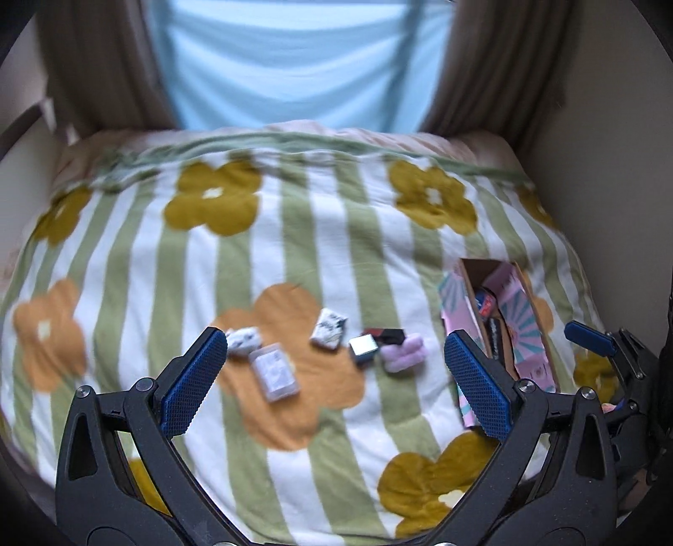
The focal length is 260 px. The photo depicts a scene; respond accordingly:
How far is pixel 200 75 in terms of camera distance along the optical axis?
2.298ft

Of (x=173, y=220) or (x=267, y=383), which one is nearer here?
(x=267, y=383)

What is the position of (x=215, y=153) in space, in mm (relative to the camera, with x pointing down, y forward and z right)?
(-292, 627, -338)

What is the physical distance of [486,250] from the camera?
0.565m

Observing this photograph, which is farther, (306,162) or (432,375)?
(306,162)

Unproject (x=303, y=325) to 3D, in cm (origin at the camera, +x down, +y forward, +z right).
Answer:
(12.3, 45.8, -6.0)

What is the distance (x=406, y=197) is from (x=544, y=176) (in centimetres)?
78.1

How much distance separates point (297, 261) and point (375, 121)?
83.6cm

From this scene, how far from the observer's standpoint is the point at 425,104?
97.5 centimetres

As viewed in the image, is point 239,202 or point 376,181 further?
point 376,181

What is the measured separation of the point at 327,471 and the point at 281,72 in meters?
1.158

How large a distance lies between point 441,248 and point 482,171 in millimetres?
458

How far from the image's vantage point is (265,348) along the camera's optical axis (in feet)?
1.305

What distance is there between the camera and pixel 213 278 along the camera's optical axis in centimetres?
46.0

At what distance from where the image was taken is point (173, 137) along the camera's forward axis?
67.2 centimetres

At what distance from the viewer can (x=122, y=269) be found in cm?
41.7

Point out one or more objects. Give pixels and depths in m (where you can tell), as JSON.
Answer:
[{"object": "clear plastic case", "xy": [274, 372]}, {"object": "cardboard box", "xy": [467, 286], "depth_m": 0.428}]

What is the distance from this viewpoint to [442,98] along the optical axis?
0.764m
